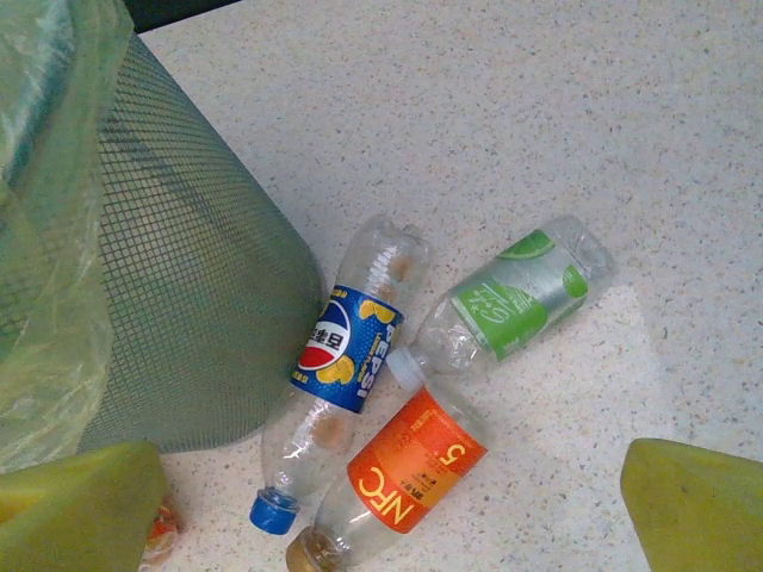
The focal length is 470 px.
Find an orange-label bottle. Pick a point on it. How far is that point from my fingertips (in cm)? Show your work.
Where the fingertips would meet: at (390, 464), depth ≈ 9.3 cm
Orange-label bottle: at (422, 453), depth ≈ 27.8 cm
Forward = object depth − fingertip depth = 27.8 − 9.3 = 18.5 cm
Right of the fingertips ≈ 2.2 cm
Down from the fingertips ≈ 6.3 cm
Distance = √(forward² + right² + down²) = √(18.5² + 2.2² + 6.3²) = 19.7 cm
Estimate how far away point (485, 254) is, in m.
0.372
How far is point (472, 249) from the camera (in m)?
0.376
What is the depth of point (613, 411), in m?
0.315
